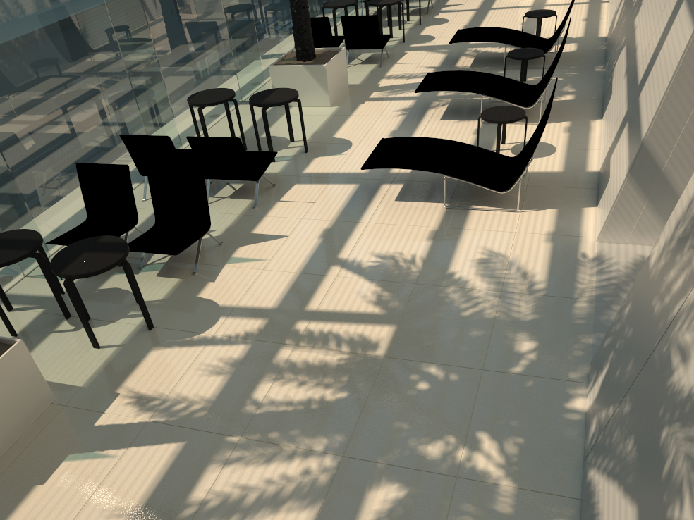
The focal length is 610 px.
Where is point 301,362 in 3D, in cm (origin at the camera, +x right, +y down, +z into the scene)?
(-39, 87, 519)

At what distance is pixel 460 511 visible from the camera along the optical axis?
12.3 ft

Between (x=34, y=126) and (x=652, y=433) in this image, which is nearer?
(x=652, y=433)

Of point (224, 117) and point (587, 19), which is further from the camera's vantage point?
point (587, 19)

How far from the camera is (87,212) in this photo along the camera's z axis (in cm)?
740

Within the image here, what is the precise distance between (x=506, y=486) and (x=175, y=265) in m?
4.40

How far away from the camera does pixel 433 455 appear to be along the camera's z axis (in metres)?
4.16

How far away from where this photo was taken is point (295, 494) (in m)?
3.98

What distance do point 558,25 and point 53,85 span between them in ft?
33.8

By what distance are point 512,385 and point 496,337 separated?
0.61 metres

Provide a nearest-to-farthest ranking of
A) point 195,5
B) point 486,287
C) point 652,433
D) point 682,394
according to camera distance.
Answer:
1. point 682,394
2. point 652,433
3. point 486,287
4. point 195,5

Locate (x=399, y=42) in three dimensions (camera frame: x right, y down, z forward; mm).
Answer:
(1095, -4427, 13838)

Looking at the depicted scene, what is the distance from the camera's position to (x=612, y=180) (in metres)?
6.61

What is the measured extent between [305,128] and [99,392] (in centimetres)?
602

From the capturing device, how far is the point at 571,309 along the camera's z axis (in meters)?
5.45

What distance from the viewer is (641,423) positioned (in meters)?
3.17

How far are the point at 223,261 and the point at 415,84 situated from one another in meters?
6.02

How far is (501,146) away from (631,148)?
265 cm

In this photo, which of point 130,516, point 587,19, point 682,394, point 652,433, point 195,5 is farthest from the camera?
point 587,19

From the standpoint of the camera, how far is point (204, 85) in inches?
407

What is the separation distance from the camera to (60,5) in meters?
7.48

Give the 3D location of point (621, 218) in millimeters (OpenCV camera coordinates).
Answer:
(2681, -396, 6169)
